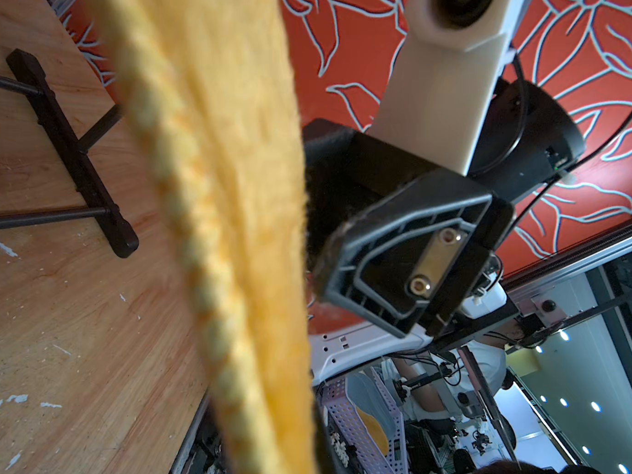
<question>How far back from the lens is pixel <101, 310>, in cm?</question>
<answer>34.8 cm, roughly.</answer>
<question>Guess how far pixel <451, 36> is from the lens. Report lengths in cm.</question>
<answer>13.9 cm from the camera.</answer>
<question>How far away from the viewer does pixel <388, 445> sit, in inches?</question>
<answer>33.3 in or so.</answer>
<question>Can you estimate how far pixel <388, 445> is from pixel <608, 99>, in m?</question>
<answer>Somewhere around 0.853 m.</answer>
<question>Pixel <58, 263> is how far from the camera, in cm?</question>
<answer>Maybe 32.4 cm.</answer>
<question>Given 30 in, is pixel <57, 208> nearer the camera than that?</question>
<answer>Yes</answer>
